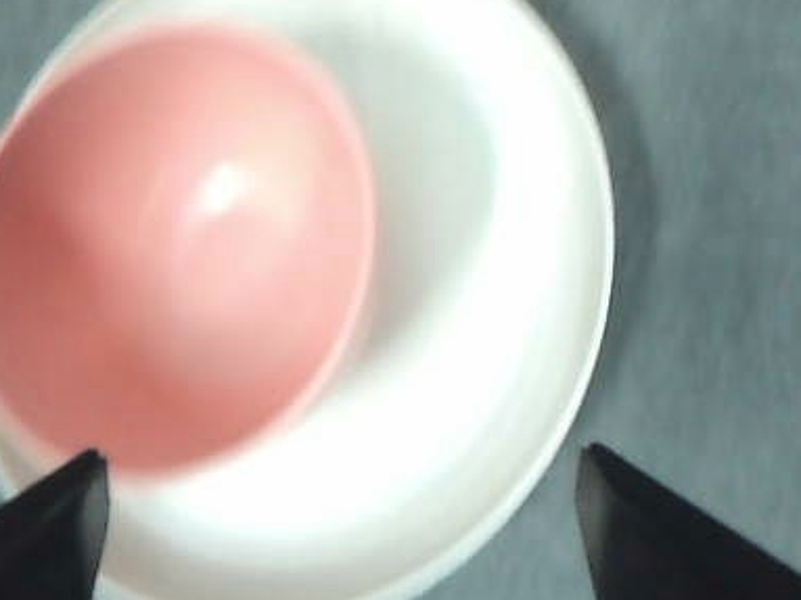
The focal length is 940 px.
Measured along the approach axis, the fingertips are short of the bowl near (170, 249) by 18 centimetres.
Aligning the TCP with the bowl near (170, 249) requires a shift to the left.
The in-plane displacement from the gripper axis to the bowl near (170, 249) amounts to 5 centimetres left and 4 centimetres down.
